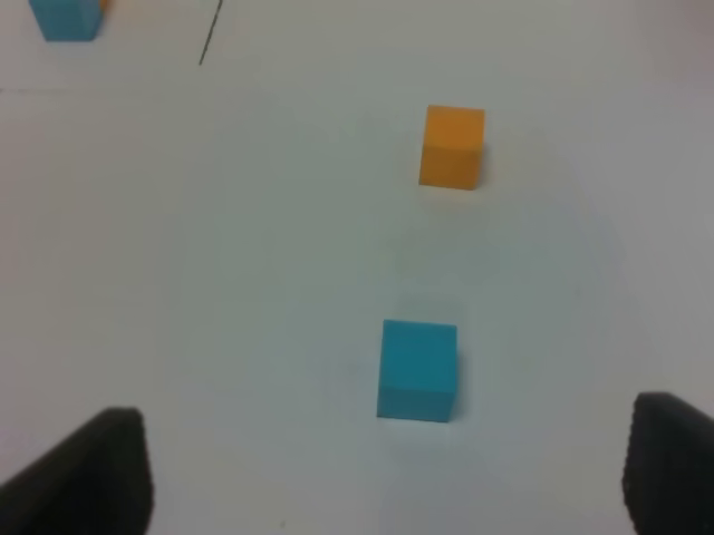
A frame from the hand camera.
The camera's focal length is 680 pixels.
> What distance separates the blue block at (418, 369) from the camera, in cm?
36.1 cm
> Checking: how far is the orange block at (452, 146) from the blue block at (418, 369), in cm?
17.3 cm
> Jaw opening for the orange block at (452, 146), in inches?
1.6 in
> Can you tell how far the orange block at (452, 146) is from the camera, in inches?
18.2 in
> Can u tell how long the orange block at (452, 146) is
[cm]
5.6 cm
